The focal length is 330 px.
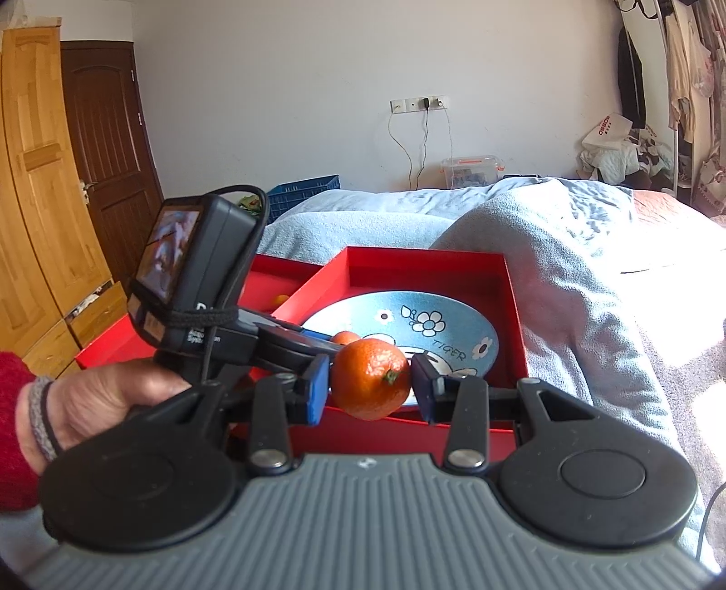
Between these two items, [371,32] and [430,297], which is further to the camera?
[371,32]

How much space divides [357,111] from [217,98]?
103.6cm

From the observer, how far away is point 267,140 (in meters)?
2.12

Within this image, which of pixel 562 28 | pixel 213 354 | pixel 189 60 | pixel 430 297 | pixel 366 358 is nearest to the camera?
pixel 366 358

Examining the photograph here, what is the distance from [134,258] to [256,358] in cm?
254.3

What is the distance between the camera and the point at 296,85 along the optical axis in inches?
75.45

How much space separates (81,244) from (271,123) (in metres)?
1.44

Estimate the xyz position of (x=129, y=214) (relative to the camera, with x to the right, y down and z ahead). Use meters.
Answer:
(-1.757, -0.476, 2.013)

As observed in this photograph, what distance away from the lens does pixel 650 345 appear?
0.39m

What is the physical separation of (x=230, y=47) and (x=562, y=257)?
96.13 inches

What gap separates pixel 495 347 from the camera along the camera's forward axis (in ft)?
0.97

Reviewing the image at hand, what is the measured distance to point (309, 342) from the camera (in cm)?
17.5

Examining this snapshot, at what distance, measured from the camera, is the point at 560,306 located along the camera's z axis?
38.2cm

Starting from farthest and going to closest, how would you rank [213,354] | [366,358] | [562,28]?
[562,28]
[213,354]
[366,358]

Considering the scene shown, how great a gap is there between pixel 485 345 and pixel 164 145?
2788mm

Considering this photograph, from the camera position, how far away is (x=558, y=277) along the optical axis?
1.277 ft

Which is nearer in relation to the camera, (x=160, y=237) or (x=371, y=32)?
(x=160, y=237)

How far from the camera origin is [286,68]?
6.120 feet

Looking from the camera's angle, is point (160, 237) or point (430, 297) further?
point (430, 297)

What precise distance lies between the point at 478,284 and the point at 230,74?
2.32m

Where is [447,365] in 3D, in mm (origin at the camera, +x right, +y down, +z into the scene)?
(80, 85, 323)

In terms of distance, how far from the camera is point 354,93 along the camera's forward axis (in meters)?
1.91

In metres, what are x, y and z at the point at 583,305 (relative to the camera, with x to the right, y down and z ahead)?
(0.270, 0.033, 0.359)
